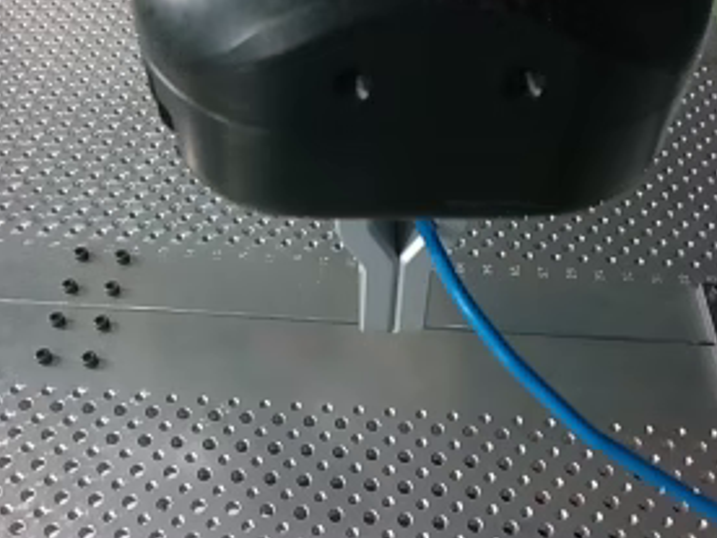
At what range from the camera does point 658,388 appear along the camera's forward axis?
51.9 centimetres

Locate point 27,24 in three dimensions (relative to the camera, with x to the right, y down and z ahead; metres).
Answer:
(-0.319, -0.236, 0.760)

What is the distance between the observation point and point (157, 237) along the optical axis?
58.7cm

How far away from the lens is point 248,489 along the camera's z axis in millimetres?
461

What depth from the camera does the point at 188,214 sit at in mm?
604

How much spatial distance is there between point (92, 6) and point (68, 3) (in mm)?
24

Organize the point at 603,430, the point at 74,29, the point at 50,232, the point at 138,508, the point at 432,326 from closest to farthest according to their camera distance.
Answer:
the point at 138,508 → the point at 603,430 → the point at 432,326 → the point at 50,232 → the point at 74,29

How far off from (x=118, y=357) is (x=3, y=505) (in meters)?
0.11

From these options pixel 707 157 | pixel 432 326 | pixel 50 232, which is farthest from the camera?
pixel 707 157

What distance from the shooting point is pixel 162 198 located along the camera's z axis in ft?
2.02

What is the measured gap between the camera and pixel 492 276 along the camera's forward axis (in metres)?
0.57

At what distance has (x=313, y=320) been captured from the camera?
543mm

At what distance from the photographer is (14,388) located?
50.0cm

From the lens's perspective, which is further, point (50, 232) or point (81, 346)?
point (50, 232)

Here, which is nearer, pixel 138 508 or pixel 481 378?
pixel 138 508

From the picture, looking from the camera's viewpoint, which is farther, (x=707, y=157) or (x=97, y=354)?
(x=707, y=157)

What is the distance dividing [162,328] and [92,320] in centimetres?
4.9

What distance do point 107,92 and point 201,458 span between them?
37.4 cm

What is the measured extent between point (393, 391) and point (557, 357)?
11.4cm

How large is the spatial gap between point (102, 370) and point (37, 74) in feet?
1.10

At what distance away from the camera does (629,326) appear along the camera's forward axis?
1.807ft

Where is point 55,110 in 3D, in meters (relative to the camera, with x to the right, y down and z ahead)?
(-0.261, -0.137, 0.679)

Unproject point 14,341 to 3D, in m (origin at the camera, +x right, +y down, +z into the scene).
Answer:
(-0.231, 0.049, 0.522)
